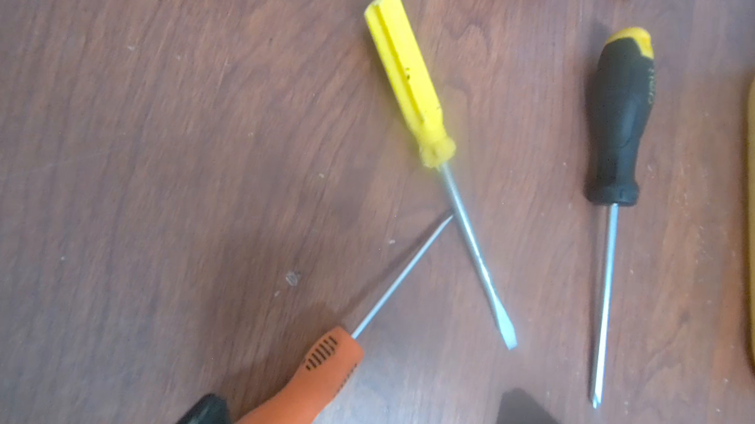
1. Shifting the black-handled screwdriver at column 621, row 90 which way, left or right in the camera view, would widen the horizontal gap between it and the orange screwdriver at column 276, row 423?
Right.
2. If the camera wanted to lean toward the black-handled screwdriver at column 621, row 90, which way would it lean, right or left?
Right.
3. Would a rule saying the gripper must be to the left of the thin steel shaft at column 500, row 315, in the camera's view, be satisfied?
Yes.
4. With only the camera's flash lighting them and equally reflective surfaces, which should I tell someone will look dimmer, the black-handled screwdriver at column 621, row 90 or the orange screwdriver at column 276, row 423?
The black-handled screwdriver.
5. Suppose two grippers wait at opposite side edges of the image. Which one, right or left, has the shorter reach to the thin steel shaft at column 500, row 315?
Right.
